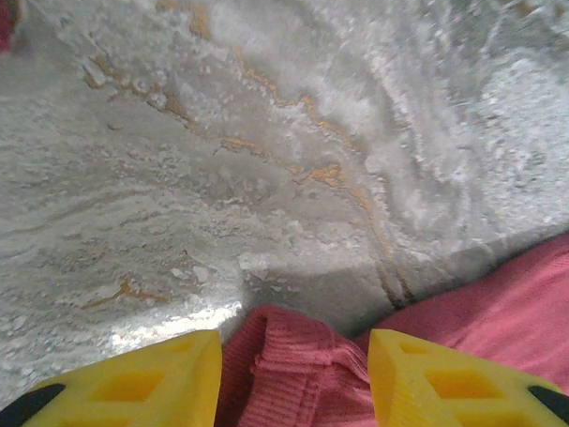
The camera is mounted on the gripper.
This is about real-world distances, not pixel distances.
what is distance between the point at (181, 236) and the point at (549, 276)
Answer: approx. 5.6 inches
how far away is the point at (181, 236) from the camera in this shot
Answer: approx. 3.8 inches
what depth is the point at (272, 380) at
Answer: approx. 4.1 inches
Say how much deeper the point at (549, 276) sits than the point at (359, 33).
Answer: approx. 2.0 inches
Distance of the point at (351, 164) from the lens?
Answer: approx. 4.2 inches
